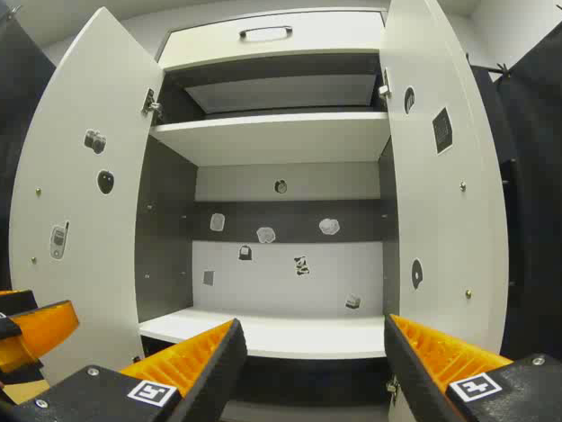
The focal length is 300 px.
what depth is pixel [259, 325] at about 607 millimeters
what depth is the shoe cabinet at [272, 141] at about 616 millimeters
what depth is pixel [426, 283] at about 294 millimeters
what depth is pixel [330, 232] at about 733 millimeters
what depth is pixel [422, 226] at about 318 millimeters
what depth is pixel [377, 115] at about 486 millimeters
